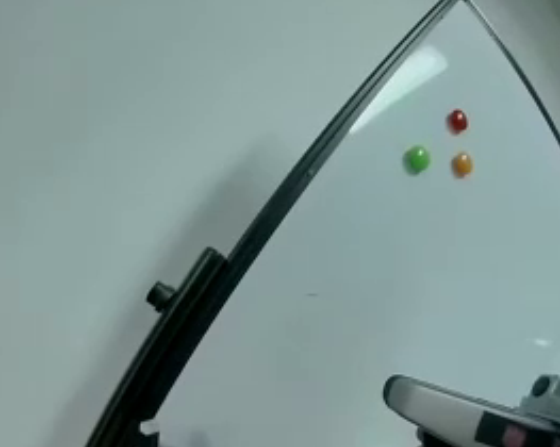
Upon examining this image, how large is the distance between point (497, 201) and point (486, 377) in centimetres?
26.0

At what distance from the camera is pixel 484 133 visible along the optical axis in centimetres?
41.6

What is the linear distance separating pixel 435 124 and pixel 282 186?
22.5 cm

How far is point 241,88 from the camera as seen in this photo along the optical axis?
0.31 metres

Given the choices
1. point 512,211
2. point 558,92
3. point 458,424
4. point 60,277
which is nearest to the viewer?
point 458,424

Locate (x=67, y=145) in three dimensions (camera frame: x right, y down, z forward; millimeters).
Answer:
(-179, -73, 262)

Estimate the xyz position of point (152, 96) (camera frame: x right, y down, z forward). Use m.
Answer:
(-0.113, -0.115, 0.288)

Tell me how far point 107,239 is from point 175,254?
58 mm

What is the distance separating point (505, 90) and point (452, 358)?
43.6cm

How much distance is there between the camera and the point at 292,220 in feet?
1.00

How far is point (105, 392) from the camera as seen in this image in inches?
9.20

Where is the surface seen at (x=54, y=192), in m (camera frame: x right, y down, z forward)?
(-0.187, -0.033, 0.253)

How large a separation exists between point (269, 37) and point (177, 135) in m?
0.14

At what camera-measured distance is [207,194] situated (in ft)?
0.94

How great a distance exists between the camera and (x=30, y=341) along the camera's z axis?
0.23 m

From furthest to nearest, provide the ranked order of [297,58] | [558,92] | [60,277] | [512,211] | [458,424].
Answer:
[558,92] > [512,211] > [297,58] > [60,277] > [458,424]

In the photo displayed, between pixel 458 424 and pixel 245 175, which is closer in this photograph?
pixel 458 424

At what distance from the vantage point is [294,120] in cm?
32.3

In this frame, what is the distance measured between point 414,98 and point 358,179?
142 mm

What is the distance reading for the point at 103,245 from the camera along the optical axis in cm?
25.7

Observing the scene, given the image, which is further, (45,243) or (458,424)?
(45,243)

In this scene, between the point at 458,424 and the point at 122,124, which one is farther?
the point at 122,124

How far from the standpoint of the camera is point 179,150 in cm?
28.7
